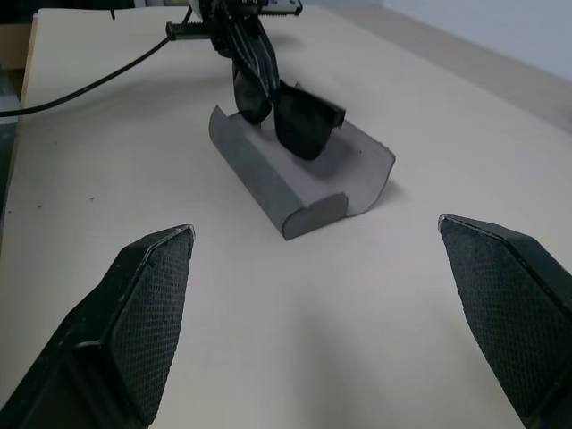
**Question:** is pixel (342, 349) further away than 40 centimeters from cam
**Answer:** no

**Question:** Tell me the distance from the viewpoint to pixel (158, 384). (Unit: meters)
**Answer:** 0.071 meters

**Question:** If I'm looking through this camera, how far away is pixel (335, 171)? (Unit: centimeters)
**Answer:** 30.7 centimeters

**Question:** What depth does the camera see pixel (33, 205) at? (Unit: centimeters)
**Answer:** 26.9 centimeters

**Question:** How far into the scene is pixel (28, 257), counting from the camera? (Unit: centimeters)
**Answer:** 23.2 centimeters

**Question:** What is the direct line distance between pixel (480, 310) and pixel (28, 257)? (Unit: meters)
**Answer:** 0.262 meters

